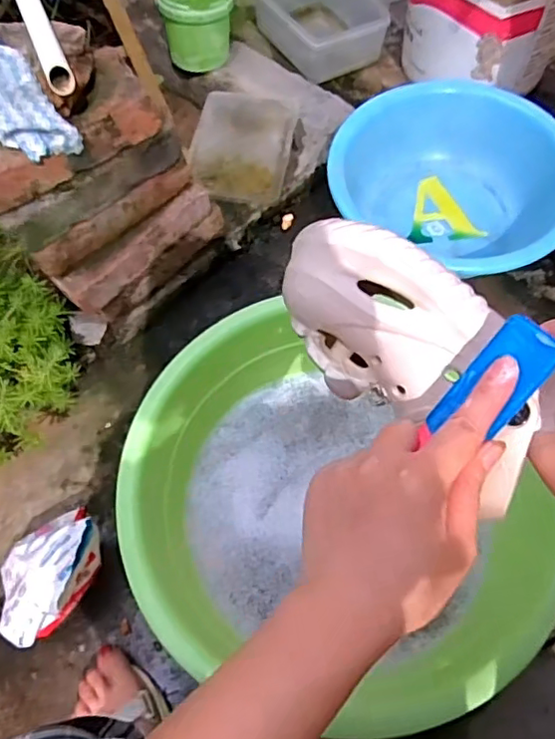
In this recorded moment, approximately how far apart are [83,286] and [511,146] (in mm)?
693

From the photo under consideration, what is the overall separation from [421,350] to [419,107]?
77.1 centimetres

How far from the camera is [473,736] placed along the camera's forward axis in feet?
2.157

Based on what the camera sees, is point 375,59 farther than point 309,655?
Yes

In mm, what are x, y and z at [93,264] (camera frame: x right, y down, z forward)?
(-244, -139, 785)

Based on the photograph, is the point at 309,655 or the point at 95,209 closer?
the point at 309,655

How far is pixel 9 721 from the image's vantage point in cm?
69.4

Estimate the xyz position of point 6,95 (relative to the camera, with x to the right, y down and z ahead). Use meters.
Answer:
(-0.278, -0.281, 0.607)

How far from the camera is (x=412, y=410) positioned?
33.9cm

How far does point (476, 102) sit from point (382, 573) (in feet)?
2.882

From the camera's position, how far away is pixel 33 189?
669 millimetres

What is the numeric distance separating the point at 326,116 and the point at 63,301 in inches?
22.46

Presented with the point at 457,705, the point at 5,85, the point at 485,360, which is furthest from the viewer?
the point at 5,85

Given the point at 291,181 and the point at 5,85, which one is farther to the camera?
the point at 291,181

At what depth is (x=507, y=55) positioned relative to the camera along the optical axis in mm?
1034

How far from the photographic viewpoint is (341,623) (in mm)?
261

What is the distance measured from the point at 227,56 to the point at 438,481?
1.062m

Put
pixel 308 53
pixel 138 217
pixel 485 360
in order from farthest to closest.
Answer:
1. pixel 308 53
2. pixel 138 217
3. pixel 485 360

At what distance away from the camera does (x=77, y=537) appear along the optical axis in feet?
2.213

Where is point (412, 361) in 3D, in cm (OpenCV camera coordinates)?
(7.4, -0.5, 33.3)

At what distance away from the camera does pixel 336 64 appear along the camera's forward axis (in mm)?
1135

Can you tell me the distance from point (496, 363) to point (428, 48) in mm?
986

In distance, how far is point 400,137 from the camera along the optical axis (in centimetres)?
102.6
